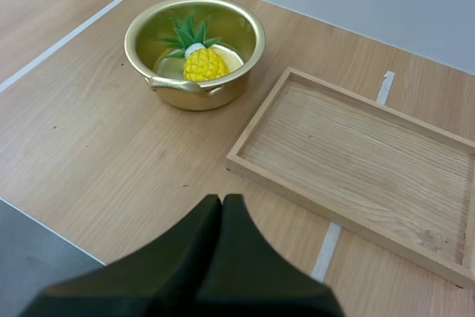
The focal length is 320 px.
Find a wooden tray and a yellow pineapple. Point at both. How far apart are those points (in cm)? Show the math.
Wooden tray: pixel (365, 159), depth ≈ 36.7 cm
Yellow pineapple: pixel (204, 62), depth ≈ 37.4 cm
Difference in the image plane ≈ 21.7 cm
Depth difference = 37.4 − 36.7 = 0.7 cm
Straight-line distance = √(difference in the image plane² + depth difference²) = √(21.7² + 0.7²) = 21.7 cm
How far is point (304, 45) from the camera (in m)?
0.49
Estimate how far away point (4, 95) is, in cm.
40.1
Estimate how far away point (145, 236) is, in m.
0.31
